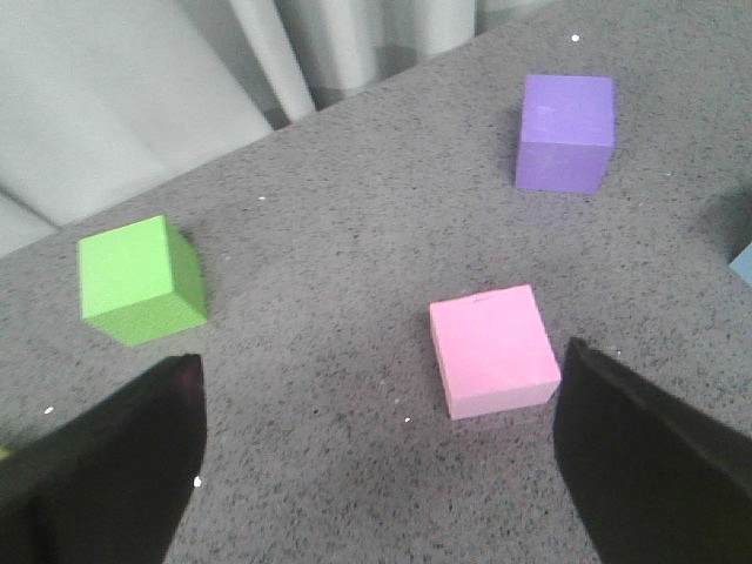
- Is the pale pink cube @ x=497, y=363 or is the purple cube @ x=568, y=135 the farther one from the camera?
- the purple cube
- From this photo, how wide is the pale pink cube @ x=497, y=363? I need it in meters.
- That'd be about 0.063 meters.
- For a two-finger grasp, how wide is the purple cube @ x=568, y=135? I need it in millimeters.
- 60 millimeters or so.
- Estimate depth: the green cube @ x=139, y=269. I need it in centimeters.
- Maybe 38.0 centimeters.
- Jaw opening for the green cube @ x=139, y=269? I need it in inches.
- Close to 3.3 inches.
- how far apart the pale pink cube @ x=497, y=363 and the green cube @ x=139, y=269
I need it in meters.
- About 0.237 meters, straight-line.
